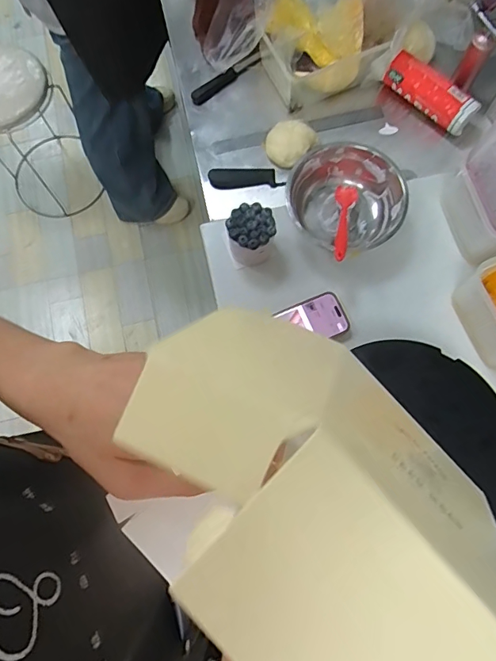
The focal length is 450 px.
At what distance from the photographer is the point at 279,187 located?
0.80m

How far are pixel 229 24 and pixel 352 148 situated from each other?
311mm

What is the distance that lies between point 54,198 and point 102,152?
446mm

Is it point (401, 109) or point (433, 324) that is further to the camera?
point (401, 109)

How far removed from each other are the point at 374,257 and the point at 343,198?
0.11 m

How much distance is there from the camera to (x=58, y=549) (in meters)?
0.30

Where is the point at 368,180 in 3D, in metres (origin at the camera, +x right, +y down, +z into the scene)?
(0.204, -0.256, 0.763)

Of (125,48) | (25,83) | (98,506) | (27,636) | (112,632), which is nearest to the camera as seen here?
(27,636)

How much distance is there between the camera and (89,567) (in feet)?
1.04

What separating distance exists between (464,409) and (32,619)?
1.630ft

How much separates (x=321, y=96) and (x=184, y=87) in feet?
0.85

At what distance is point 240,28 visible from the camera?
2.521ft

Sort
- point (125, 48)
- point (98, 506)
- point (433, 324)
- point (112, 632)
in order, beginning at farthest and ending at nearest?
point (125, 48) > point (433, 324) > point (98, 506) > point (112, 632)

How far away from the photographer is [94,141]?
4.004 feet

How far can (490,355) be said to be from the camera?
0.69 metres

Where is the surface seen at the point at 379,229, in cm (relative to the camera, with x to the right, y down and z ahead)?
(21.5, -16.6, 73.6)

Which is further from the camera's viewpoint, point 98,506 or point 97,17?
point 97,17

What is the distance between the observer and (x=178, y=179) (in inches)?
66.23

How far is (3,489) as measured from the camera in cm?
30.0

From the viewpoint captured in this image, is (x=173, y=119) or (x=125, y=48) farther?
(x=173, y=119)

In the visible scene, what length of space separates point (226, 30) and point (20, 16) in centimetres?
147.6

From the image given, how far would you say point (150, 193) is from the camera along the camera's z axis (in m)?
1.52

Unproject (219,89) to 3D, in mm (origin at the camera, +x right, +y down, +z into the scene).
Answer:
(-55, -461, 856)
